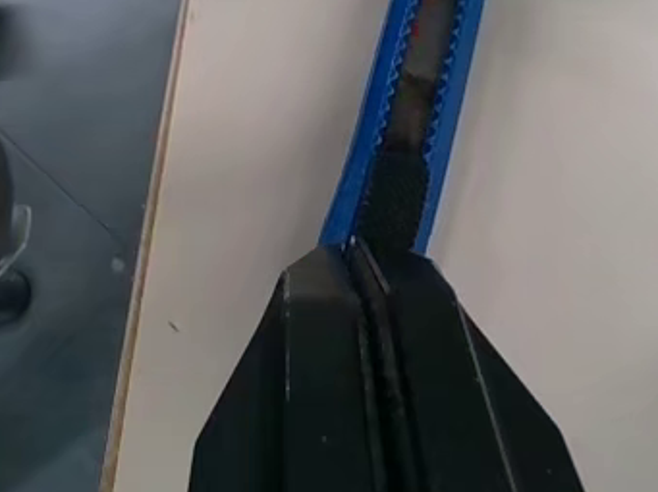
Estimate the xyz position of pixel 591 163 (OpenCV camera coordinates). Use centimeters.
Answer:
(4.3, -1.4, 12.4)

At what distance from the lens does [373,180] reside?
0.107m

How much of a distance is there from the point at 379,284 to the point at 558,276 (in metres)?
0.051

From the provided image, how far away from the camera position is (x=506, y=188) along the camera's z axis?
11.9 cm

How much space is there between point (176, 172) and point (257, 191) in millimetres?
12

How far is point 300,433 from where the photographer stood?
0.062 meters

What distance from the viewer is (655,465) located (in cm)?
11.4

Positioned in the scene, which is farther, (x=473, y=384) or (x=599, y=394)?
(x=599, y=394)

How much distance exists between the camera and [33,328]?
0.799 m

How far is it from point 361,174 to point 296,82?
0.019 metres

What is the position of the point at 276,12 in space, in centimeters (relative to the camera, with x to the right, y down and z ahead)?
(-0.8, -3.6, 11.6)

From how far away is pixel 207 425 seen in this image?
0.069 metres

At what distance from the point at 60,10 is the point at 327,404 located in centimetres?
96.3

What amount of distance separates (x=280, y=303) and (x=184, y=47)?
0.176ft

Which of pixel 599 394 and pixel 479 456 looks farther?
pixel 599 394

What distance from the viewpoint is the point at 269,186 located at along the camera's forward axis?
111 mm

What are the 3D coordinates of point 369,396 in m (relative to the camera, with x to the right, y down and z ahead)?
(0.003, 0.013, 0.066)

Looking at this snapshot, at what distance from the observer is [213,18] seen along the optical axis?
0.374ft

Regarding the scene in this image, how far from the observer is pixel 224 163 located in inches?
4.33

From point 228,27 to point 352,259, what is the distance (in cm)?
4.8
